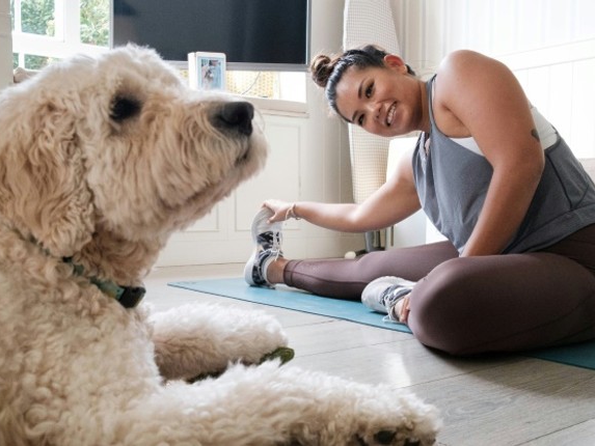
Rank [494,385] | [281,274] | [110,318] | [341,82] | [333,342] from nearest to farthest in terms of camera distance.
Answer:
1. [110,318]
2. [494,385]
3. [333,342]
4. [341,82]
5. [281,274]

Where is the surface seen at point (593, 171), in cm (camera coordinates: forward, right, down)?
(330, 148, -26)

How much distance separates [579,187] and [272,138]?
9.65ft

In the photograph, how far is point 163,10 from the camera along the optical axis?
12.6 ft

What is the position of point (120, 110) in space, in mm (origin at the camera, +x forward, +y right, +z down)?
(1032, -289, -185)

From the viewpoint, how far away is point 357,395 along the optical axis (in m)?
0.94

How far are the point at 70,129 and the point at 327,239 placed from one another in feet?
13.6

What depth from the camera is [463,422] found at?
46.5 inches

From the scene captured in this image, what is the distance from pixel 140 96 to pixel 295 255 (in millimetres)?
3807

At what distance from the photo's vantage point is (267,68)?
4246 mm

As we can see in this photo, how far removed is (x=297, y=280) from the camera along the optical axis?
9.61ft

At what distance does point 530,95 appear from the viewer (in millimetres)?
4463

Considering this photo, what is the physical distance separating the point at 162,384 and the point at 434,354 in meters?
0.81

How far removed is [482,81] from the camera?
1.87 meters

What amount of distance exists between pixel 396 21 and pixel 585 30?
1.51 m

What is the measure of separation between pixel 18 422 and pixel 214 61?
10.4 ft

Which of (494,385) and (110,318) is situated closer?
(110,318)

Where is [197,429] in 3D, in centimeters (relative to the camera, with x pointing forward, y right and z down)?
(84, -13, 27)

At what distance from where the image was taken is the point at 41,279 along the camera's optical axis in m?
0.96

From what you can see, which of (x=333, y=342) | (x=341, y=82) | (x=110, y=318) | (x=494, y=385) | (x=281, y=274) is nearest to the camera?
(x=110, y=318)

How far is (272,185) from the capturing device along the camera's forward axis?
183 inches

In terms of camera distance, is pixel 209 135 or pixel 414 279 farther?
pixel 414 279

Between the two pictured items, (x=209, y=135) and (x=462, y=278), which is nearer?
(x=209, y=135)
